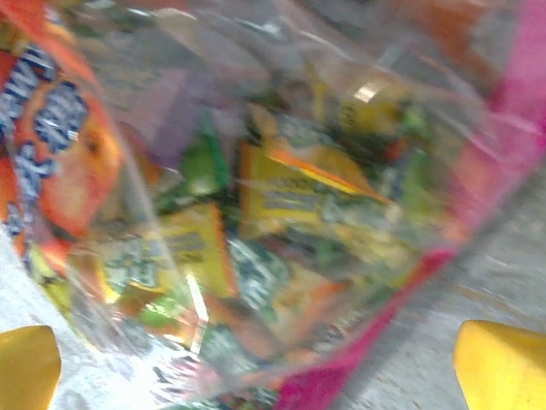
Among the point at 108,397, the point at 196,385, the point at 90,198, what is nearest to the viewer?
the point at 90,198

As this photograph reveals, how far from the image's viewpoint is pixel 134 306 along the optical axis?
10.3cm

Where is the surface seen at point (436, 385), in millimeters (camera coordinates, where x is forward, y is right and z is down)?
(144, 56, 63)

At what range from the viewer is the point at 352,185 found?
9.6cm

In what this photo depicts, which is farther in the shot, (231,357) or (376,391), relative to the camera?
(376,391)

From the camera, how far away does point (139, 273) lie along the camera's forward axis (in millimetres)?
100

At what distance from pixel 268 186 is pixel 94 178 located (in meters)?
0.041

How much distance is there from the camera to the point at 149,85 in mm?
91

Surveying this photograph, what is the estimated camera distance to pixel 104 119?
8.7 cm

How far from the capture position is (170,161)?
3.67 inches

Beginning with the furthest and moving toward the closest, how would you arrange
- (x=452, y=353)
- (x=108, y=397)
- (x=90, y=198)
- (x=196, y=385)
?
(x=108, y=397) → (x=452, y=353) → (x=196, y=385) → (x=90, y=198)

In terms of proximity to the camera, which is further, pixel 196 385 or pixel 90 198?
pixel 196 385

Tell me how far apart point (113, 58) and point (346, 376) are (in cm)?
13.8

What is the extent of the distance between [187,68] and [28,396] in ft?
0.260

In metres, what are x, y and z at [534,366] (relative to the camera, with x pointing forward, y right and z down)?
(0.073, 0.045, 0.028)

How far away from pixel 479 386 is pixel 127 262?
0.084 meters

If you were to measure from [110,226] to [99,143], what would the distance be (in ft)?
0.068

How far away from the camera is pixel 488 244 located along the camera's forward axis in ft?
0.416

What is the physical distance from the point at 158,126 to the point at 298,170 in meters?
0.035

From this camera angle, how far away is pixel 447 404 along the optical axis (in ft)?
0.470

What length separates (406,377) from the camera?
0.148 metres

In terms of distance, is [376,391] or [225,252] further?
[376,391]

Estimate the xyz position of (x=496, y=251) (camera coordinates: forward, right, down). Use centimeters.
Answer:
(12.6, 6.8, 1.4)
